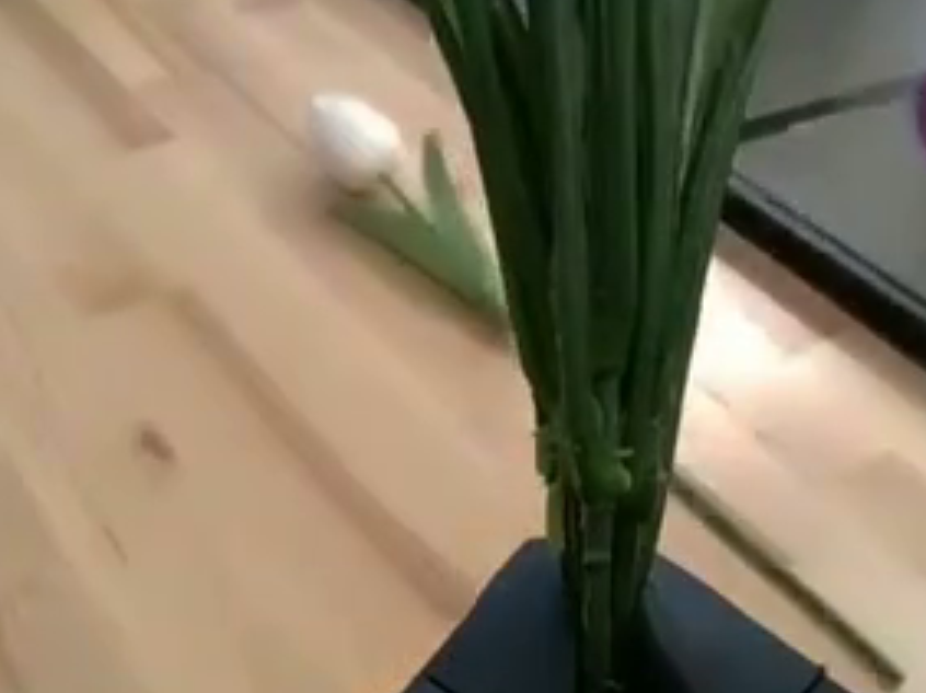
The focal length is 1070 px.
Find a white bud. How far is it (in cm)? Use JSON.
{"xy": [352, 129], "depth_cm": 45.0}
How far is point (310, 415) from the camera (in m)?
0.365
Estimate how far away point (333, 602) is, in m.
0.312
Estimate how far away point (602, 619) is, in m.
0.090
